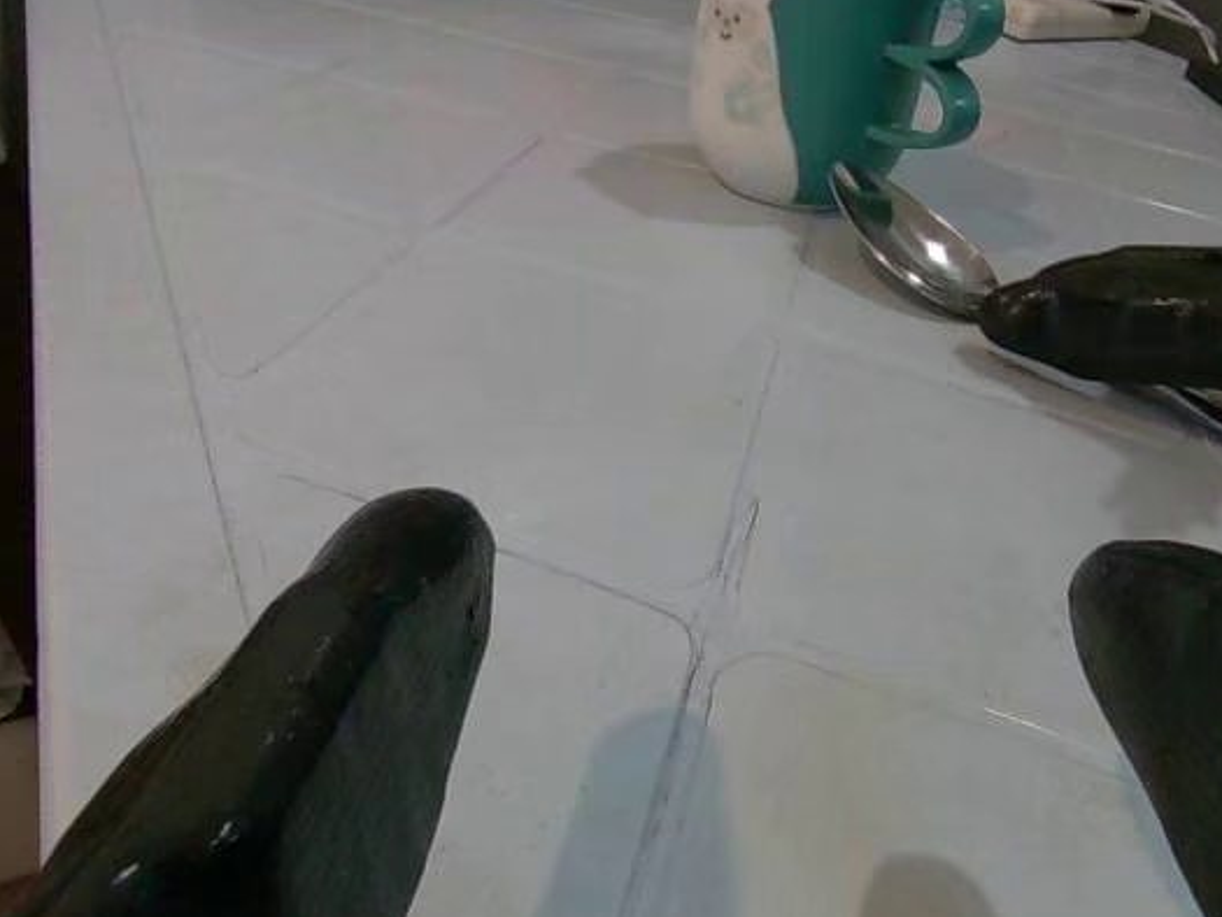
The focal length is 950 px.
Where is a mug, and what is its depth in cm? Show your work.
Pixel: (792, 61)
Edges: (692, 76), (967, 76)
Span in the image = 967 - 692 = 275 px
Physical span ≈ 8.7 cm
Depth = focal length · physical span / span in the image = 950 · 8.7 / 275 = 30.1 cm
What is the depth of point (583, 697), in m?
0.148
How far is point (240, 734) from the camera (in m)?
0.061
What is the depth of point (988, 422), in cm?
22.9
